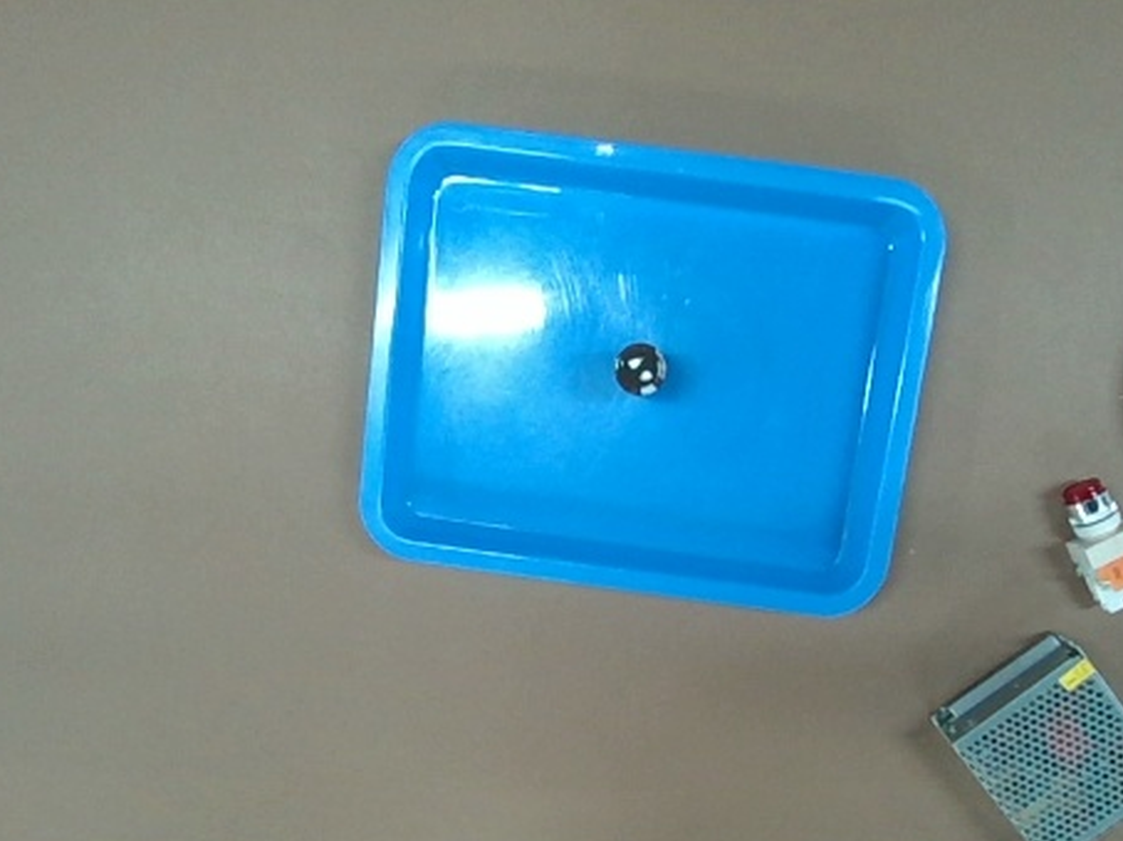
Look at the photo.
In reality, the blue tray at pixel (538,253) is thirty-three centimetres wide.
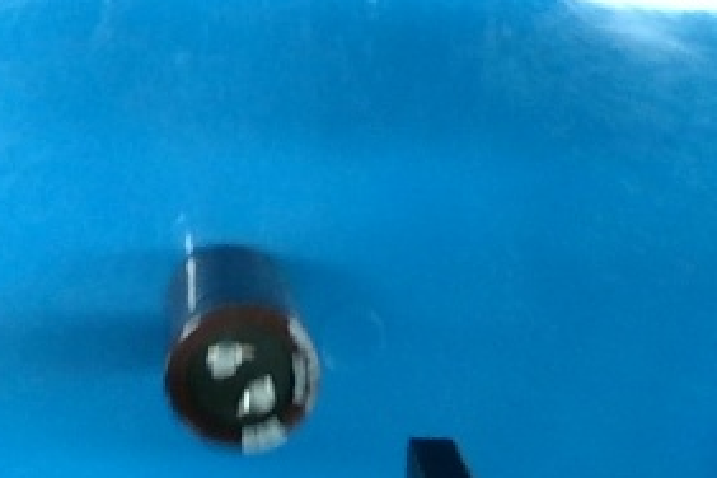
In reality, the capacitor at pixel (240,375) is three centimetres wide.
